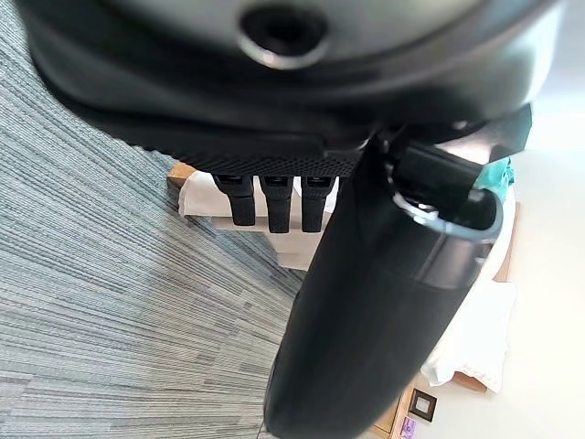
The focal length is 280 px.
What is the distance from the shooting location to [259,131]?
61mm

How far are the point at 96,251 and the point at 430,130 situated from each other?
0.774 meters

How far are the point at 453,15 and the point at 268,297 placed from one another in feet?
4.048

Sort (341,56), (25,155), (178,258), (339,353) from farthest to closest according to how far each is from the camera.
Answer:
1. (178,258)
2. (25,155)
3. (339,353)
4. (341,56)

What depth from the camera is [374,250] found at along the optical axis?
61 mm

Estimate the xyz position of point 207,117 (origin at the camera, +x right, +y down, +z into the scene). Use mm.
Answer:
(-20, -23, 57)

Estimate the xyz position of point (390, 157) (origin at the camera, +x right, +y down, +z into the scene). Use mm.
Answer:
(20, -17, 65)

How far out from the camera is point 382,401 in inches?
3.00

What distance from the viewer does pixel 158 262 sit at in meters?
0.769

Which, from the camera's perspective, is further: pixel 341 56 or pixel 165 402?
pixel 165 402

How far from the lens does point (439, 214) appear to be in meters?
0.067

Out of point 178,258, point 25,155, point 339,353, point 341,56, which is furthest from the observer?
point 178,258

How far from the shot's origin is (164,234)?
76.8cm

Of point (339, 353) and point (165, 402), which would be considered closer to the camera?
point (339, 353)

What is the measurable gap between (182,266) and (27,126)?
0.465m

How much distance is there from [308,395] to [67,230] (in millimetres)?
719

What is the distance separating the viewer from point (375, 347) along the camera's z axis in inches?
2.69

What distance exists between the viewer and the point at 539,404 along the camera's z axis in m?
1.465

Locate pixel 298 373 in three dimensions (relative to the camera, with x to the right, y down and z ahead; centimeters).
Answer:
(-0.2, 4.1, 7.8)

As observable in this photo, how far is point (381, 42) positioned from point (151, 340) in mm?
937

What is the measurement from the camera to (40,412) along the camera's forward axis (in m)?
0.593

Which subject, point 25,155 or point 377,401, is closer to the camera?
point 377,401

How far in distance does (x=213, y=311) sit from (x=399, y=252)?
100.3 cm
